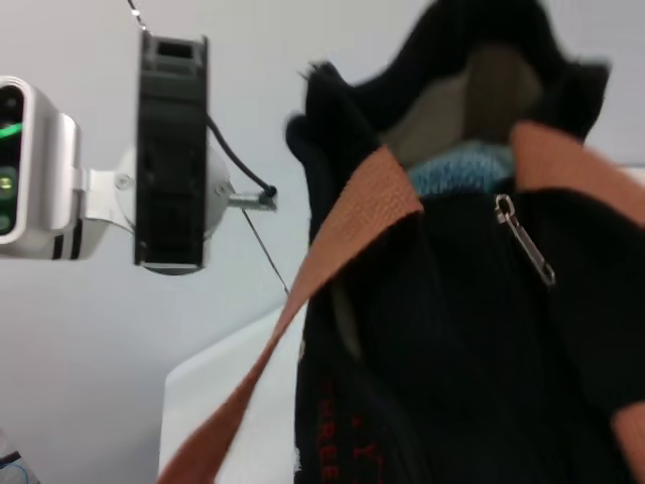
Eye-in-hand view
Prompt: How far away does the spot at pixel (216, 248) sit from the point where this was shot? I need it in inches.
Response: Approx. 32.1 in

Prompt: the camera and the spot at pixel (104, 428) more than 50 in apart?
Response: No

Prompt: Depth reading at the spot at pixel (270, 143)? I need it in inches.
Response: Approx. 31.6 in

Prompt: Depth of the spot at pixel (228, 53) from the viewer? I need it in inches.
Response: Approx. 30.0 in

